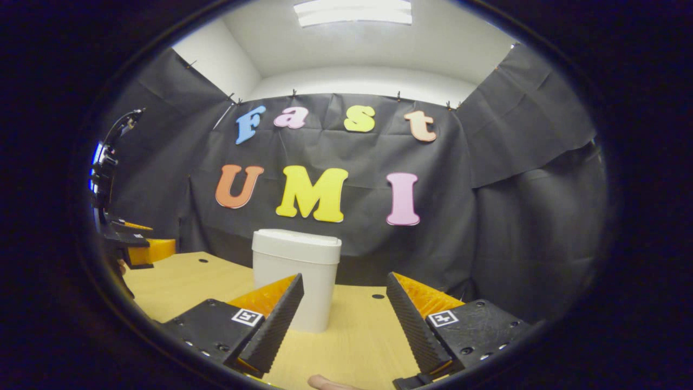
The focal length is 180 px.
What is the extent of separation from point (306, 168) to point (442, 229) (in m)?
0.812

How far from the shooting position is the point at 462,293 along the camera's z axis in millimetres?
694

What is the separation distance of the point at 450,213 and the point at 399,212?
290 mm

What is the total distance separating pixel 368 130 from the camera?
3.177ft

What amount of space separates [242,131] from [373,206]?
42.34 inches

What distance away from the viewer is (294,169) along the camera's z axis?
905 mm

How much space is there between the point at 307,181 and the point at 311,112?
0.574 m

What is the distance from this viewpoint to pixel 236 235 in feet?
2.626

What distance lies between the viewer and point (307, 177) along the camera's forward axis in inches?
35.25

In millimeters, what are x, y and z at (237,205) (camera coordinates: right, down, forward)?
(-633, 30, 844)

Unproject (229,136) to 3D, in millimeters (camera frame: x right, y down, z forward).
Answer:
(-873, -536, 964)

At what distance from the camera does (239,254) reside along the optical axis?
30.86 inches

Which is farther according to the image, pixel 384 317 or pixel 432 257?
pixel 432 257

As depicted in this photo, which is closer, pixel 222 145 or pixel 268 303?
pixel 268 303

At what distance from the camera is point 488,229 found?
2.118 ft

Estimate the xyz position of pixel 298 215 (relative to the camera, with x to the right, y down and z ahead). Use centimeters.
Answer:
(-25.8, 8.6, 85.6)

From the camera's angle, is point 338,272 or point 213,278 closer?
point 213,278

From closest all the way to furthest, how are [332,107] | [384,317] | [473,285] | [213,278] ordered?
1. [384,317]
2. [213,278]
3. [473,285]
4. [332,107]

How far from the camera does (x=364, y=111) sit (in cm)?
99.9

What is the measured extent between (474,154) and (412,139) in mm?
396

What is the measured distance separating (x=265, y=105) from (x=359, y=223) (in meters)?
1.204

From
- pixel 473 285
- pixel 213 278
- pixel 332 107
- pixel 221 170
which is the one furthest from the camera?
pixel 332 107

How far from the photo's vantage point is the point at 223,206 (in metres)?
0.835
